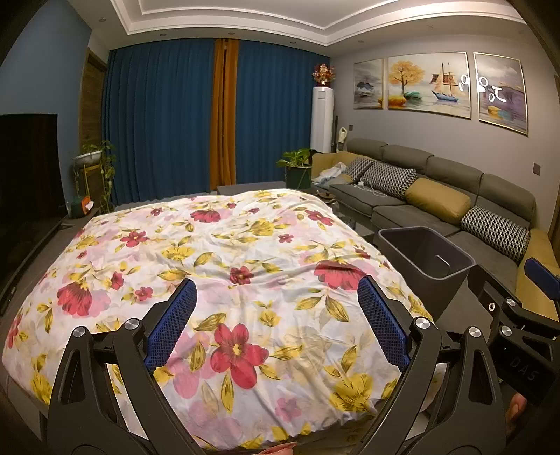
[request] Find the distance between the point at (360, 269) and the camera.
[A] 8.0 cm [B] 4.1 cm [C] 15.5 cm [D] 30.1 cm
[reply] [D] 30.1 cm
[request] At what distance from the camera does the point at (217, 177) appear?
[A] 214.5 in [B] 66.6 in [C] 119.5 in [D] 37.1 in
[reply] [C] 119.5 in
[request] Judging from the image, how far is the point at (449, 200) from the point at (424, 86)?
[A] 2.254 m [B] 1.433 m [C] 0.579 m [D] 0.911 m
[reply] [B] 1.433 m
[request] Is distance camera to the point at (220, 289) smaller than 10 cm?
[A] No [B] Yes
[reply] [A] No
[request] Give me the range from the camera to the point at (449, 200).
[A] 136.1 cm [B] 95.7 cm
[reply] [A] 136.1 cm
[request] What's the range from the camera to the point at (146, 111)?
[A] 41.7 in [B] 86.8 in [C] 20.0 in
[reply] [B] 86.8 in
